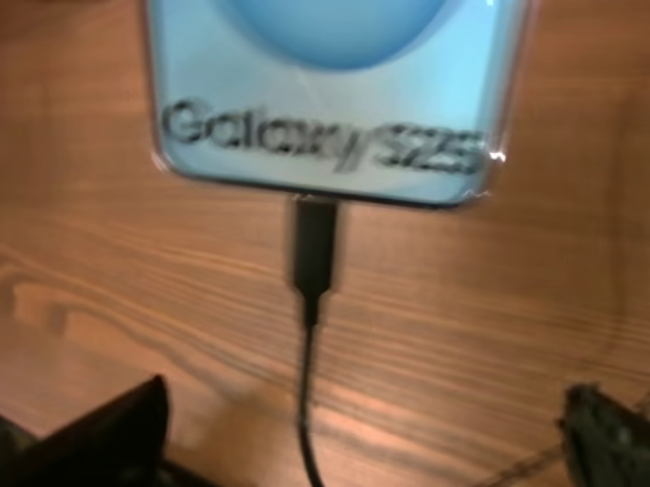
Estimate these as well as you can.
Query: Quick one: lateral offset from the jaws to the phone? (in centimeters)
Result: 0.8 centimeters left
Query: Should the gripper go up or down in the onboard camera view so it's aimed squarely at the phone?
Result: Up
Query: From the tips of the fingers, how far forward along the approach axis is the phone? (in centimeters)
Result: Roughly 1.8 centimeters
